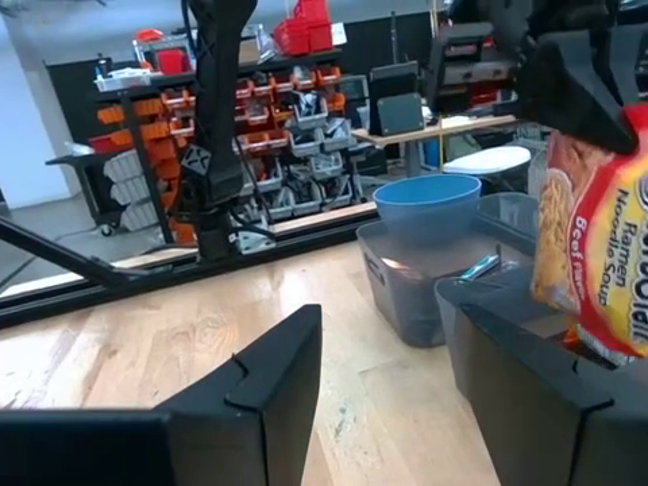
### Sideways, where's the packet located at [627, 208] compared to the fingertips? Report lengths in cm. Round it. Use a full sentence.
The side-to-side move that centers the gripper on the packet located at [627, 208] is 14 cm right.

### How far forward, along the gripper's axis, is the packet located at [627, 208] from the tips of the jaws? Report lengths in cm. Round it. Use a full sentence.
The approach-axis offset between the TCP and the packet located at [627, 208] is 13 cm.

